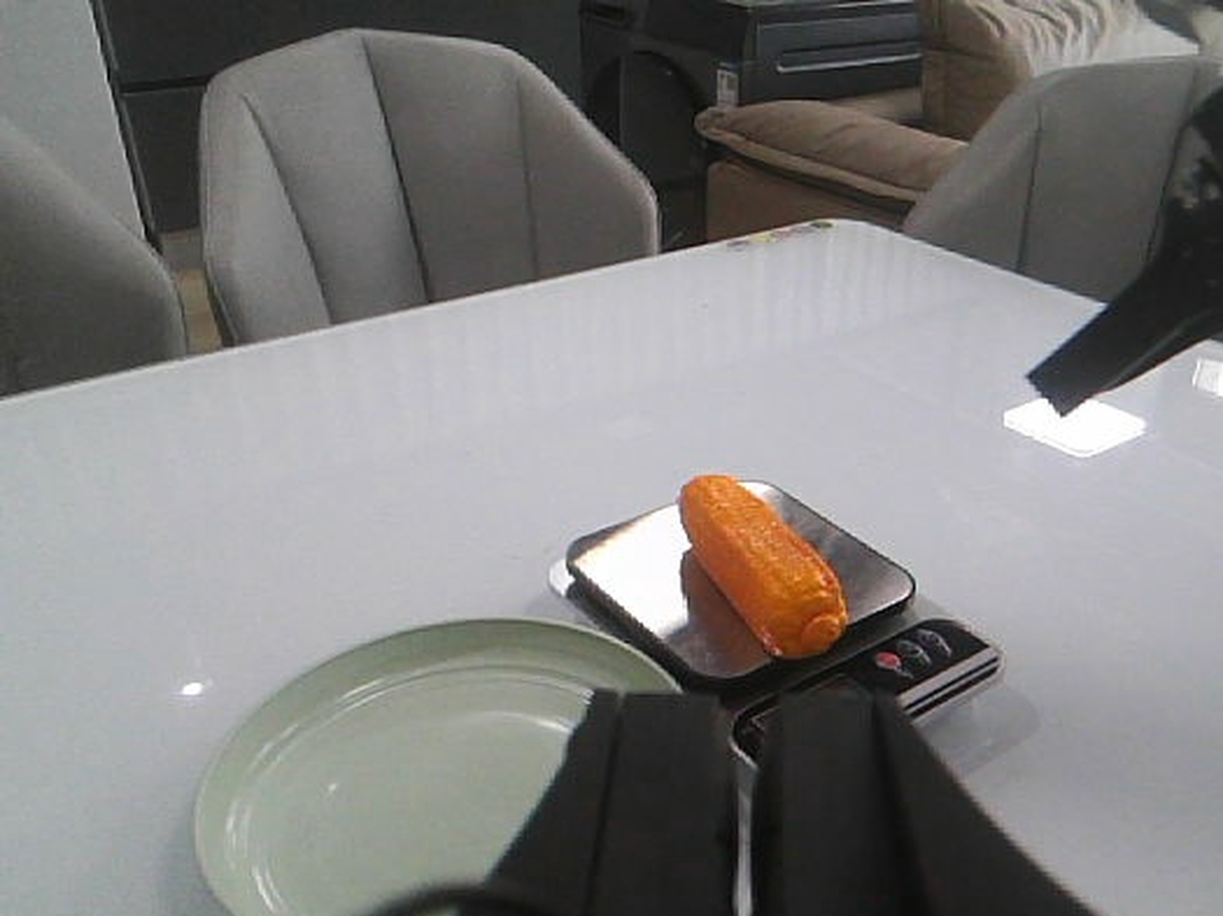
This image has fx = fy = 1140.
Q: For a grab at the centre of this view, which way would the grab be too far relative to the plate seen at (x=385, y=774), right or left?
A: right
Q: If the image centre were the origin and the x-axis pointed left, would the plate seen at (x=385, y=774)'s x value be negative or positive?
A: positive
